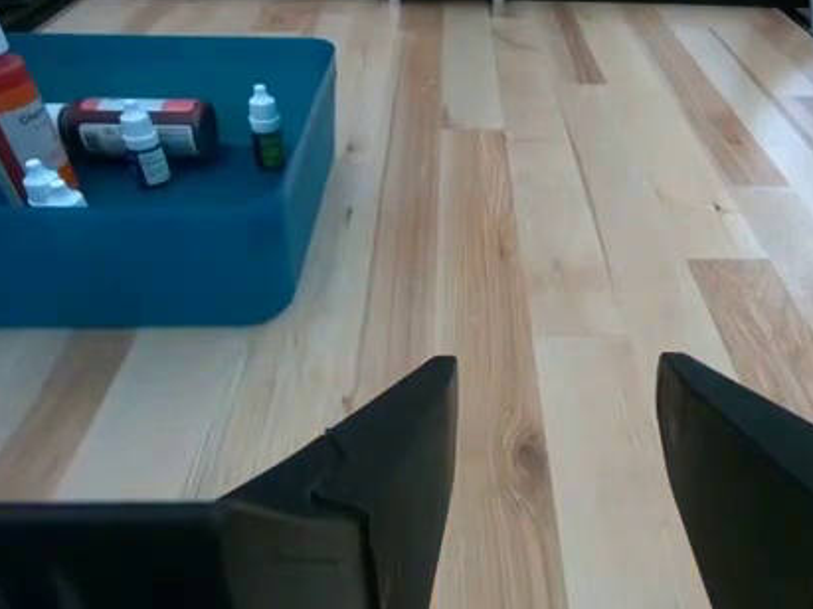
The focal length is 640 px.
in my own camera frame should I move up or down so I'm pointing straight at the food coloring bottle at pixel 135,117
Up.

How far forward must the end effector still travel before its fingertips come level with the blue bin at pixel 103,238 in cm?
About 14.1 centimetres.

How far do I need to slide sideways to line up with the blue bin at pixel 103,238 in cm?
Left 16.7 centimetres.

